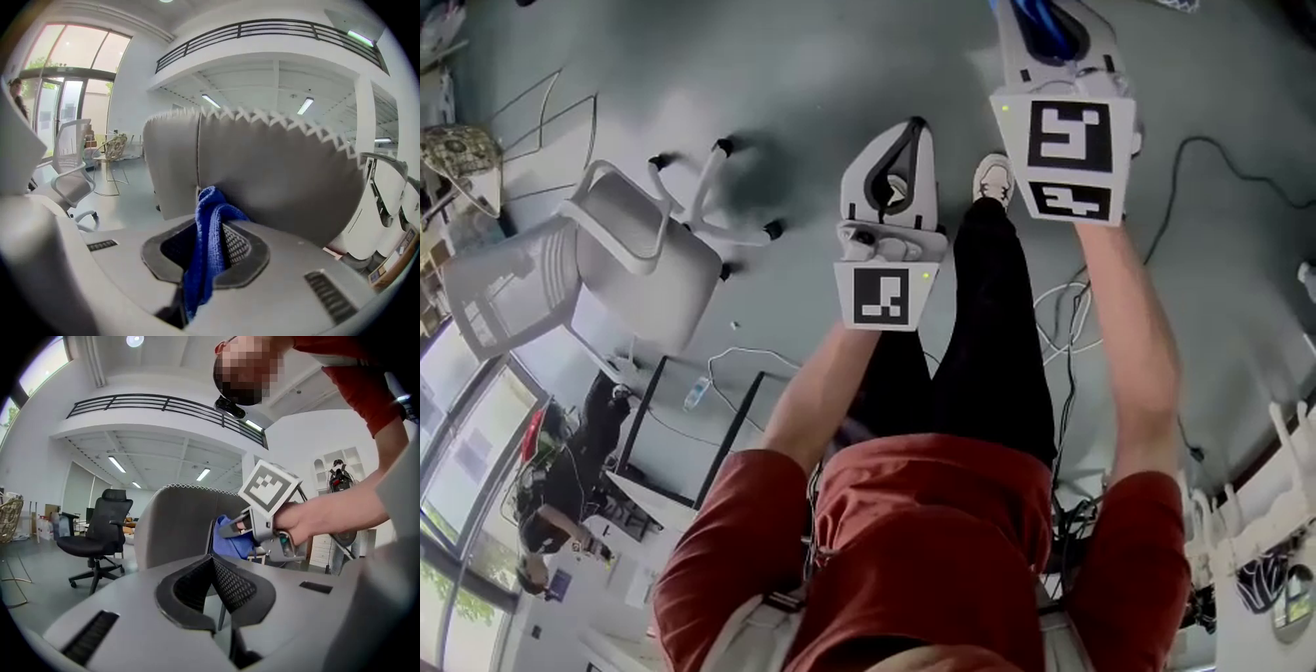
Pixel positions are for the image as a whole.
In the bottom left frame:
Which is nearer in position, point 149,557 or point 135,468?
point 149,557

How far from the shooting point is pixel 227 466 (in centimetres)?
361.0

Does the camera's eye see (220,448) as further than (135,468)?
No

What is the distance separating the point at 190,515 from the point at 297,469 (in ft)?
9.662

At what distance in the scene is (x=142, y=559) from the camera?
0.226 m

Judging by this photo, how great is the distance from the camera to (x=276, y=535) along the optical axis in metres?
0.138

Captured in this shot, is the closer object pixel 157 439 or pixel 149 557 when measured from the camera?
pixel 149 557

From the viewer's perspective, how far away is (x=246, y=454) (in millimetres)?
2291

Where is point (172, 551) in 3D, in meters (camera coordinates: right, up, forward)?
(-0.094, -0.117, 0.225)

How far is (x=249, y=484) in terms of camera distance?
0.470 feet

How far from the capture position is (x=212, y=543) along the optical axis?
254 millimetres

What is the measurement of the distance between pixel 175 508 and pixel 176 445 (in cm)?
286.4

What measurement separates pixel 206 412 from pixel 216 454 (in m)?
1.242

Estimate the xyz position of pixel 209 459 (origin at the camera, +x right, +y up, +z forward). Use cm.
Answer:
(-1.2, 151.9, 317.7)

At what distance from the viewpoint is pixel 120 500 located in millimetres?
1029

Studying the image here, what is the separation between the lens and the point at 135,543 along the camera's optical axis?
255 millimetres

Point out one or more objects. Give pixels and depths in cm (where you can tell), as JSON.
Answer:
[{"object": "black office chair", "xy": [99, 533]}, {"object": "cloth", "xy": [231, 543], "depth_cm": 21.1}]

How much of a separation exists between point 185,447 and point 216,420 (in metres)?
1.118
